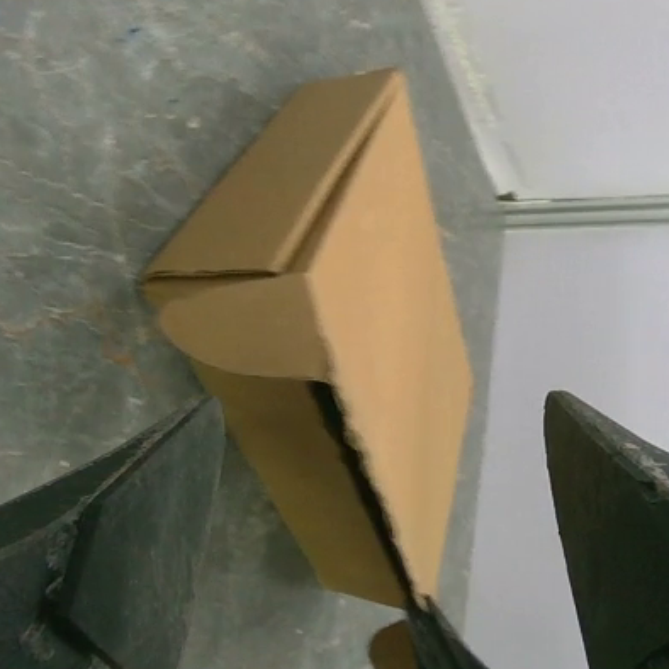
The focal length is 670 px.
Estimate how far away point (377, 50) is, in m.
0.492
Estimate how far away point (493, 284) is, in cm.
86.1
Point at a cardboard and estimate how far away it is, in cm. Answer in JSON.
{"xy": [301, 277], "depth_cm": 24.2}
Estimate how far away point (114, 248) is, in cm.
25.4
